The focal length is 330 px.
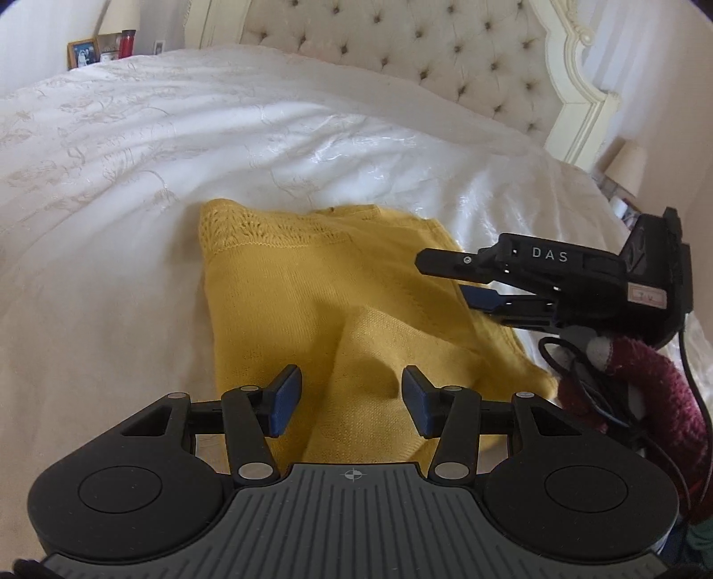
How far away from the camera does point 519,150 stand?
75.8 centimetres

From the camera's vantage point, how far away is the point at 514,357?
198mm

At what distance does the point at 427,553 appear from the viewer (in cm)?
4.0

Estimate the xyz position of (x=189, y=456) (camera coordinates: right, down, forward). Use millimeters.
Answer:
(-36, 36, 60)

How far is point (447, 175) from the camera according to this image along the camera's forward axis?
494 mm

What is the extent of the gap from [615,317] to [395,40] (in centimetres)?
120.6

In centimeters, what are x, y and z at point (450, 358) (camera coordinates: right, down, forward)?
(5.6, 3.6, 18.1)

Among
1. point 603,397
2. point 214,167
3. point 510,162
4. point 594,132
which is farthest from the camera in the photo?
point 594,132

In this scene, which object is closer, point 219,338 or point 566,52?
point 219,338

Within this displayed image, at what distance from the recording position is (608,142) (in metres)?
1.032

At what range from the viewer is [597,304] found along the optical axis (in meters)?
0.153

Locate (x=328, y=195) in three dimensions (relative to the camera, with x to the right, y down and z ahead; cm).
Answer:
(-2.5, -10.6, 33.7)

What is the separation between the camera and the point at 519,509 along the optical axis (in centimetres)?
4.5

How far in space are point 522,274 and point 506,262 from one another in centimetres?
1.2

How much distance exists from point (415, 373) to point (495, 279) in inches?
3.98

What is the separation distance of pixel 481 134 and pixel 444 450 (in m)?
0.884

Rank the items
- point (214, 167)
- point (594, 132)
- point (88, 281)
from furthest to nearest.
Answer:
point (594, 132), point (214, 167), point (88, 281)

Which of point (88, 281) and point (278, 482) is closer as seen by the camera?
point (278, 482)

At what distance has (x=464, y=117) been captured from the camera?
2.607ft

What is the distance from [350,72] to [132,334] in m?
0.901

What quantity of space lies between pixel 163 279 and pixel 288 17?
122.0 centimetres

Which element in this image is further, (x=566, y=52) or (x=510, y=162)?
(x=566, y=52)

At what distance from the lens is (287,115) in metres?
0.440
